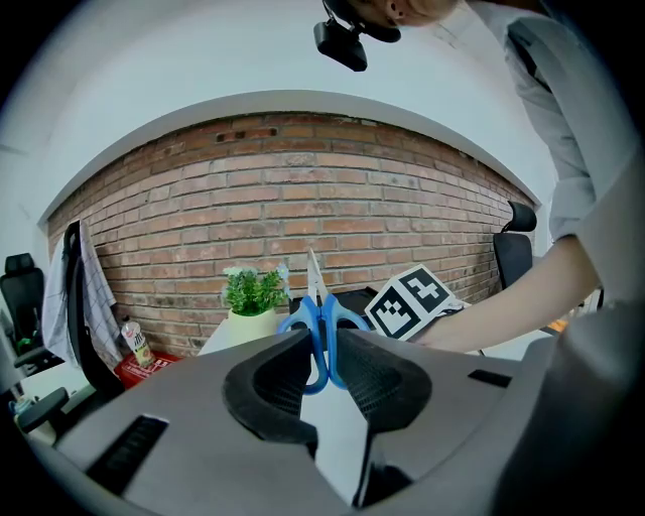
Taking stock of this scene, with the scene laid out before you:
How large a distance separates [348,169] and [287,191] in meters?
0.23

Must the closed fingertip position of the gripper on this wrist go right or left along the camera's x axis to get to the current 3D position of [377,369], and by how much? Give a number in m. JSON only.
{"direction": "right", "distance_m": 0.020}

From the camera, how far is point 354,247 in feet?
1.73

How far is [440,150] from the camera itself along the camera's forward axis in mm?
564

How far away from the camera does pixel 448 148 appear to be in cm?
57.3

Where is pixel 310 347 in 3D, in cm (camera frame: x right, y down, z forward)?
(-0.9, 7.0, 10.6)

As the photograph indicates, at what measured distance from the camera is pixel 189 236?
0.43m

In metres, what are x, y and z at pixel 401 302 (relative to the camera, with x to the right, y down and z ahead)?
(0.090, 0.054, 0.158)

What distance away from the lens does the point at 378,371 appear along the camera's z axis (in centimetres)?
6.4

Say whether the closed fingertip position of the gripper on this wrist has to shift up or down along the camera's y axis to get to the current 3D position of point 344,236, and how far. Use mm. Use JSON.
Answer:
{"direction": "up", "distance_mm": 119}

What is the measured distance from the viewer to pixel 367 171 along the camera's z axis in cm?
51.2

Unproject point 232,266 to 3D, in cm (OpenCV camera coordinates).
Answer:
(-30.2, 3.8, 46.6)

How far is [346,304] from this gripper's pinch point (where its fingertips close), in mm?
269

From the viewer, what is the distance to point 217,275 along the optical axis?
0.46 m

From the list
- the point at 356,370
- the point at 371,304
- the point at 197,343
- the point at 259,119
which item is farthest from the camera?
the point at 197,343

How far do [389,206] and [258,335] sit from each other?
0.59m

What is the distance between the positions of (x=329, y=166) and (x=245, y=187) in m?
0.29

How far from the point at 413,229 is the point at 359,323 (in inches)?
23.14

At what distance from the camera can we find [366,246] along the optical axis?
1.756 ft

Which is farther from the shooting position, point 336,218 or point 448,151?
point 448,151

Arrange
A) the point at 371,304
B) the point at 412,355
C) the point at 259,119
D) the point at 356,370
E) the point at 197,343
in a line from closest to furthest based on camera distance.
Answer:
1. the point at 412,355
2. the point at 356,370
3. the point at 371,304
4. the point at 259,119
5. the point at 197,343

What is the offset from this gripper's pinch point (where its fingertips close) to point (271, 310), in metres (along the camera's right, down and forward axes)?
(-0.129, 0.078, 0.229)

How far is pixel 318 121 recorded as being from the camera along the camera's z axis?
1.517ft

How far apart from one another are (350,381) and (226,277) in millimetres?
512

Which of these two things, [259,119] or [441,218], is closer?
[259,119]

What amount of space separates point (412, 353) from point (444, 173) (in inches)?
34.72

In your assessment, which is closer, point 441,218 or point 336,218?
point 336,218
